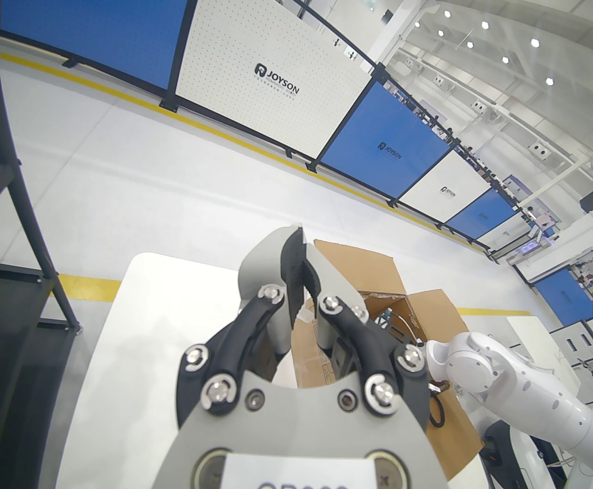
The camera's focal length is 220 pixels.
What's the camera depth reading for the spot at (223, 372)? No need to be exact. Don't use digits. seven centimetres
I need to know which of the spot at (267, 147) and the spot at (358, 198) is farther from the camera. the spot at (358, 198)
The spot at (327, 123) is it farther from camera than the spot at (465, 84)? no
